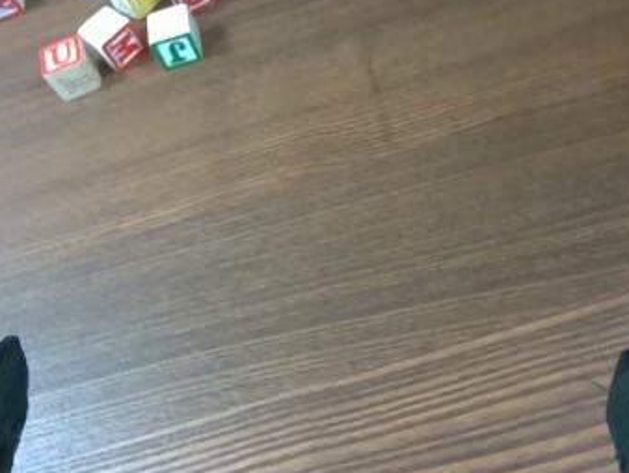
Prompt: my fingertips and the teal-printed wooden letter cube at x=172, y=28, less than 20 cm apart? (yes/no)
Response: No

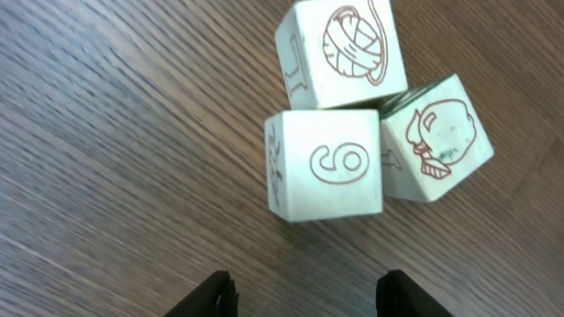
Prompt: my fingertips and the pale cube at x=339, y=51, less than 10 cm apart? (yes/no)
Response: Yes

